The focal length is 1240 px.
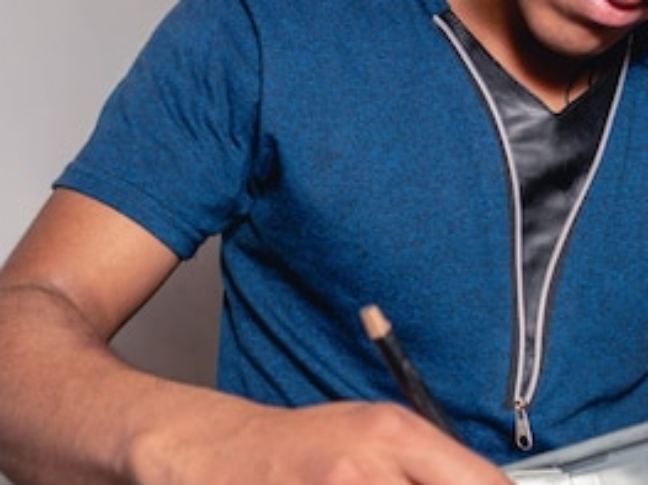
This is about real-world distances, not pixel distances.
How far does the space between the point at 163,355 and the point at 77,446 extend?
103 centimetres

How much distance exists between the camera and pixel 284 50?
3.03 ft

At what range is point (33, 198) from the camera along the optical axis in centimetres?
159

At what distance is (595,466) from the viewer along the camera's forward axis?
2.14ft

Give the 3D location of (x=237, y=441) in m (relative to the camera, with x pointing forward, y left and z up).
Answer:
(0.51, 0.04, -0.08)

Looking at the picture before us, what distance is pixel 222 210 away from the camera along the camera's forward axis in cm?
90

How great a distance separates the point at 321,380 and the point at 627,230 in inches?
10.7

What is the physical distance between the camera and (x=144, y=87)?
89 cm

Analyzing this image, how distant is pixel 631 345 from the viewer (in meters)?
0.98

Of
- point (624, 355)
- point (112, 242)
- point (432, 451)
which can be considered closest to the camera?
point (432, 451)

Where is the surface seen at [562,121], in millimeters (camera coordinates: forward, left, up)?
(976, -184, 93)

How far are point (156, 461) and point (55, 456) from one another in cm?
10

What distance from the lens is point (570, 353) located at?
943 mm

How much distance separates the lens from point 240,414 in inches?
20.3

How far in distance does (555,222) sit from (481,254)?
0.23 feet

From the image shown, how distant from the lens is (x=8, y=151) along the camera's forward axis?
1.60 meters

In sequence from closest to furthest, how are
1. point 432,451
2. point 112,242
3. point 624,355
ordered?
point 432,451, point 112,242, point 624,355

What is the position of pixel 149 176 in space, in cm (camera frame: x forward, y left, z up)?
(85, 12, 5)

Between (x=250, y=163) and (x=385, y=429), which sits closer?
(x=385, y=429)

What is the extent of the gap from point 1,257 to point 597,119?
2.69 ft

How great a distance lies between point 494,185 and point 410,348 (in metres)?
0.14

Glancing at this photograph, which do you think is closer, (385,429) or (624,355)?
(385,429)

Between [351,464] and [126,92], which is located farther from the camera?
[126,92]
